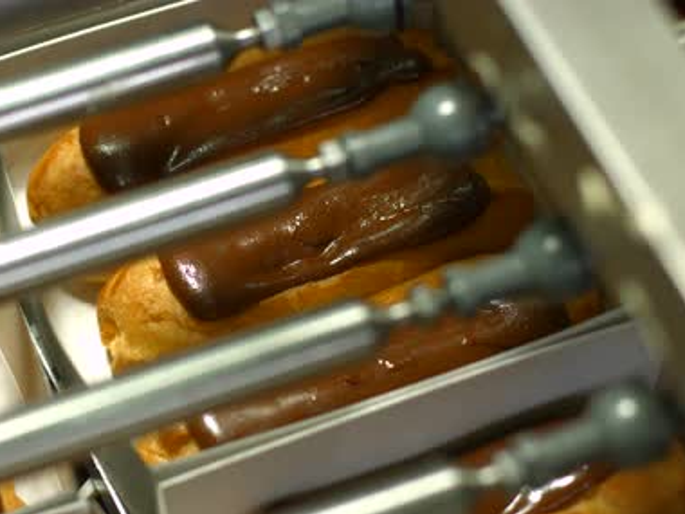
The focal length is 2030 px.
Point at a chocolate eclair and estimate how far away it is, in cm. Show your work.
Pixel: (307, 258)
Endpoints: (101, 323), (523, 190)
Apparent size = √((523 − 101)² + (323 − 190)²) = 442 px
Actual size ≈ 13.6 cm
Distance = focal length × actual size ÷ apparent size = 2030 × 13.6 ÷ 442 = 62.5 cm
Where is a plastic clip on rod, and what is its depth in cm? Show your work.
Pixel: (415, 134)
Endpoints: (319, 166), (493, 109)
Apparent size = √((493 − 319)² + (166 − 109)²) = 183 px
Actual size ≈ 4.1 cm
Distance = focal length × actual size ÷ apparent size = 2030 × 4.1 ÷ 183 = 45.5 cm
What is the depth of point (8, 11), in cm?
41.6
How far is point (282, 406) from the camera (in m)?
0.578
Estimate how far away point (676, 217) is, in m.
0.408
